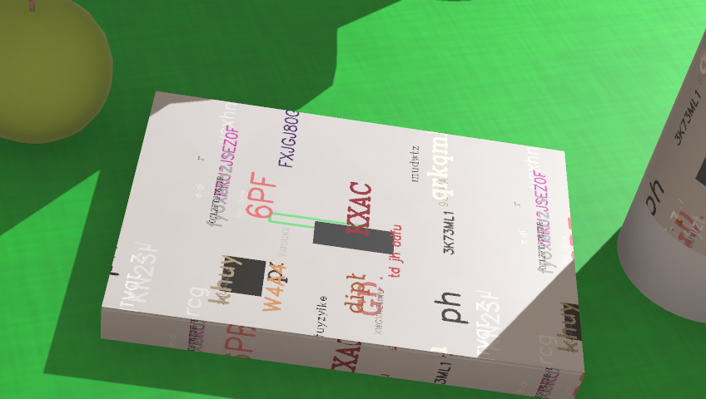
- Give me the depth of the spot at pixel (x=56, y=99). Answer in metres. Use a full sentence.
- In camera coordinates, the spot at pixel (x=56, y=99) has a depth of 0.571 meters.
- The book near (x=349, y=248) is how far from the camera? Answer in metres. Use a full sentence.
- The distance between the lens and the book near (x=349, y=248) is 0.565 meters.
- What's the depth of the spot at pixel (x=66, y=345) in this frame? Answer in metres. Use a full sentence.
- Along the camera's viewing axis, the spot at pixel (x=66, y=345) is 0.530 meters out.
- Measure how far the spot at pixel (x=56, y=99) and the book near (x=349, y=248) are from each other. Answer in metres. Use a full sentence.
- As the crow flies, the spot at pixel (x=56, y=99) to the book near (x=349, y=248) is 0.144 meters.
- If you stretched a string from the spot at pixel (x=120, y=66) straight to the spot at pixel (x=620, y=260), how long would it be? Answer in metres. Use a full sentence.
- Going straight from the spot at pixel (x=120, y=66) to the spot at pixel (x=620, y=260) covers 0.265 meters.
